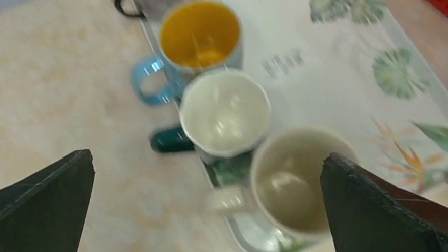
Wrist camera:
Question: To get my fingers lined up with the leaf-patterned tray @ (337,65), which way and how far do I move sideways?
Answer: 17 cm right.

Question: Measure the gap from the fingertips to the mug @ (200,41).
Answer: 30 cm, roughly.

Question: What's the forward offset of the leaf-patterned tray from the fingertips along the tool axis?
Answer: The leaf-patterned tray is 29 cm ahead.

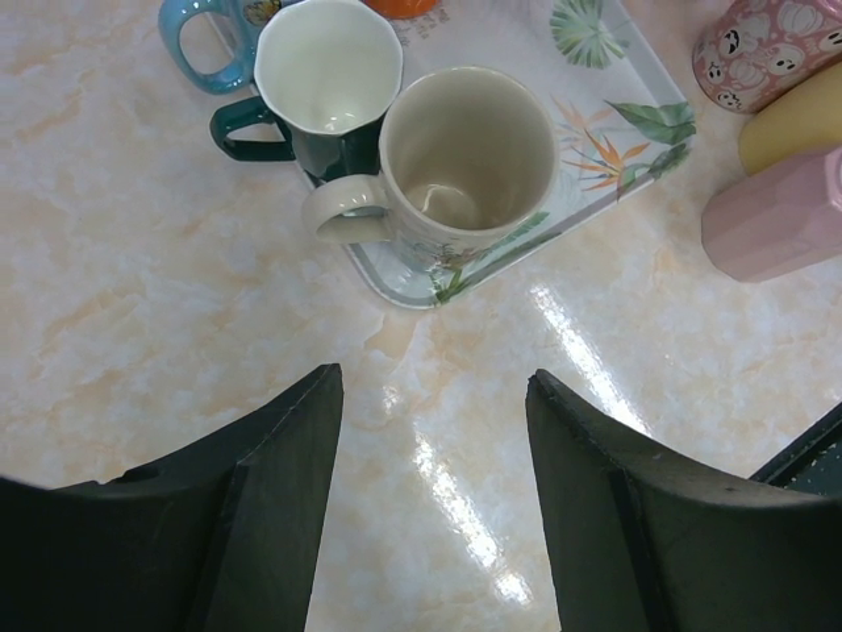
Question: To get my fingers lined up with the pink mug @ (765,46), which way and how far do I move sideways?
Answer: 25 cm right.

Question: Measure the gap from the fingertips to the blue mug @ (215,84).
Answer: 31 cm, roughly.

Question: What's the forward offset of the pink mug @ (765,46) from the fingertips along the tool axis?
Answer: The pink mug @ (765,46) is 33 cm ahead.

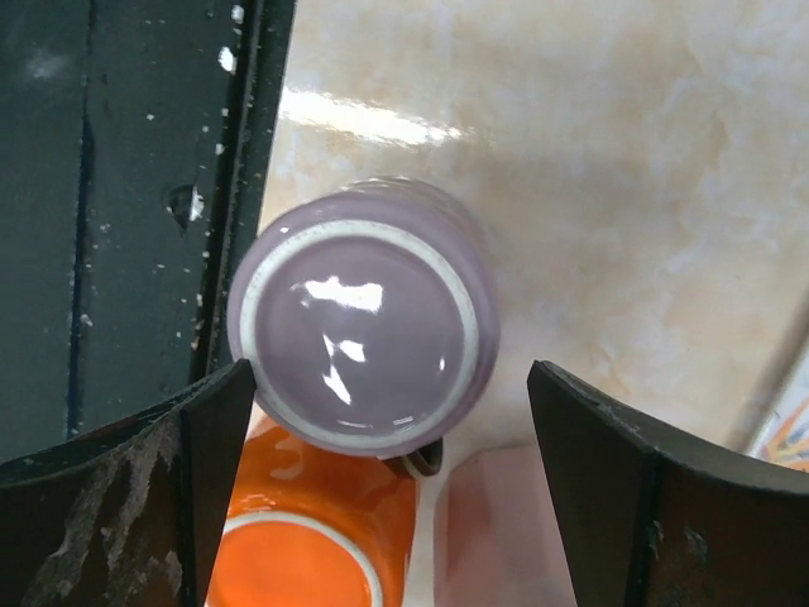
Question: Measure the gap from the fingertips to the orange mug.
Answer: 6 cm, roughly.

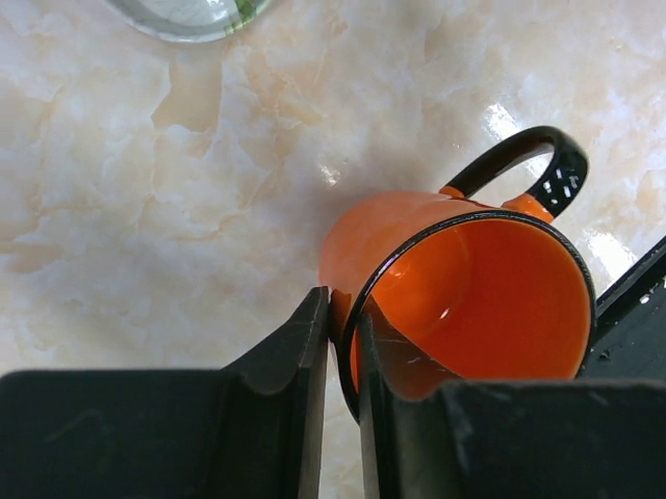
Question: Measure the gap from the fingertips to the orange mug.
Answer: 8 cm, roughly.

